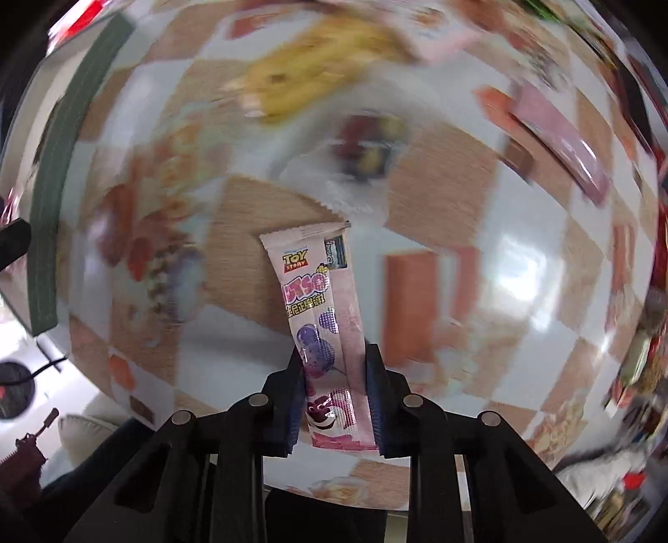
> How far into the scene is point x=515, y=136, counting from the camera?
0.083 m
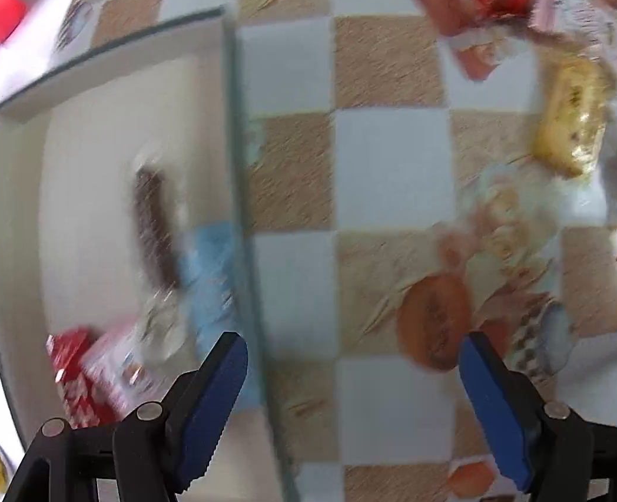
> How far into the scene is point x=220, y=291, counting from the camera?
0.167 m
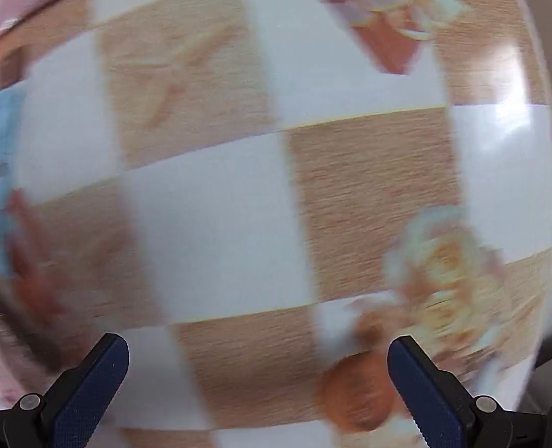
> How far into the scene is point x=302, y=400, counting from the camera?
0.121 m
